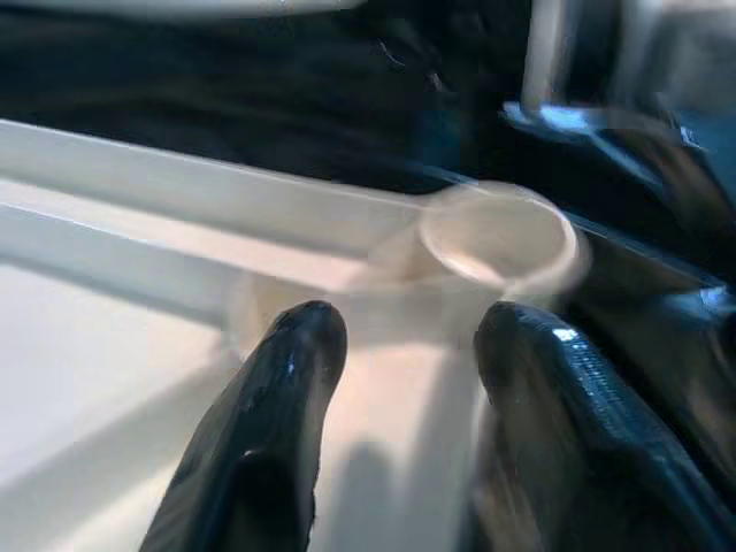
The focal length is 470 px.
range to the spot at pixel (403, 317): 138 millimeters.
the spot at pixel (87, 135) vs the spot at pixel (419, 217) closest: The spot at pixel (419, 217).
closest between the spot at pixel (320, 347) and the spot at pixel (125, 254): The spot at pixel (320, 347).
the spot at pixel (55, 175) z-depth: 213 millimeters.
distance from camera to the spot at pixel (381, 480): 116 millimeters.
Distance (the spot at pixel (125, 254), the spot at pixel (403, 317)): 105 millimeters.
